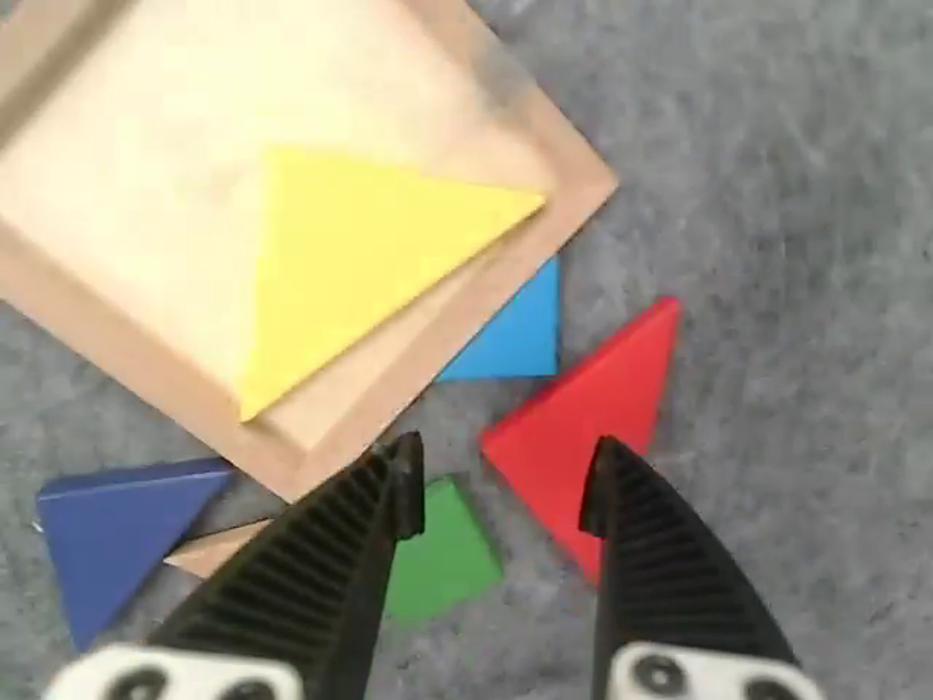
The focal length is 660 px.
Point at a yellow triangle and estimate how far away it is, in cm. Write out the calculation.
Pixel: (357, 255)
Edge pixels: (277, 151), (394, 312)
Apparent size = sqrt((394 - 277)**2 + (312 - 151)**2) = 199 px
Real size ~ 4.7 cm
Depth = focal length * real size / apparent size = 660 * 4.7 / 199 = 15.6 cm
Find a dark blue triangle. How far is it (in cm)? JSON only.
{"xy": [110, 533], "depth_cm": 16.5}
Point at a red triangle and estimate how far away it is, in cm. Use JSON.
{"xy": [591, 416], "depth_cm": 18.3}
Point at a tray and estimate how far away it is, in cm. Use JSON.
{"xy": [118, 175], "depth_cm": 15.3}
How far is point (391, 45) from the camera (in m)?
0.158
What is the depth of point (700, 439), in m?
0.200
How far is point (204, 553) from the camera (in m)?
0.173
